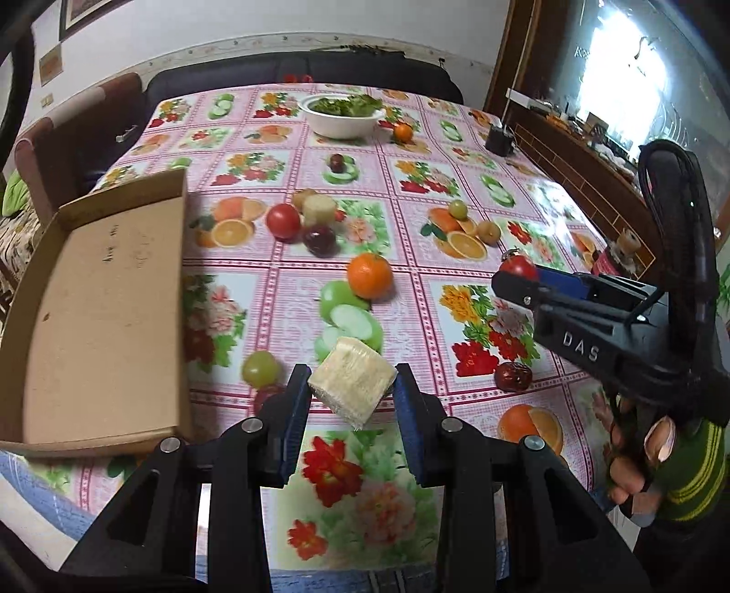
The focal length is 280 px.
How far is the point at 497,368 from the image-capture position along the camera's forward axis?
18.2 cm

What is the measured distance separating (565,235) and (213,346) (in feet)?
1.58

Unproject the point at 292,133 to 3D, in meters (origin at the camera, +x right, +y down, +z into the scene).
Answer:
(-0.102, -0.288, 0.422)

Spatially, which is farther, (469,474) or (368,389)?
(368,389)

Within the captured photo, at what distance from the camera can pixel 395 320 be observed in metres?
0.22

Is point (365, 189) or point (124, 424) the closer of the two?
point (124, 424)

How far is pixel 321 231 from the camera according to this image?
0.24 metres

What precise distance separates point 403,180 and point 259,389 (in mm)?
319

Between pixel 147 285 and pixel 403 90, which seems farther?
pixel 403 90

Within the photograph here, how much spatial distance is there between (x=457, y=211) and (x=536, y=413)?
23.7cm

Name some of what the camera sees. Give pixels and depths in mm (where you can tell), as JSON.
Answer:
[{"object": "small orange", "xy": [403, 132], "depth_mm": 425}, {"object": "black cup", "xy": [498, 139], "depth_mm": 472}, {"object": "dark plum", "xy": [336, 161], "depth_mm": 339}, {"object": "green grape", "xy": [457, 209], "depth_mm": 305}, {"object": "red date", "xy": [512, 377], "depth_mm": 172}, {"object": "open cardboard box", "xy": [98, 315]}]

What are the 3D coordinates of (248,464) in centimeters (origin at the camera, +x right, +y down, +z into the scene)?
(-2.7, 4.3, 6.1)

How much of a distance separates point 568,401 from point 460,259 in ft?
0.58

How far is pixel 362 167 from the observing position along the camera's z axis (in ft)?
1.19

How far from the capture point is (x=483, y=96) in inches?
50.92

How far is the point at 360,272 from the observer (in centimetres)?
20.9

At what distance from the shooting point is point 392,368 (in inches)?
4.35

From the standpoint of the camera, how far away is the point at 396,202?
1.051 feet
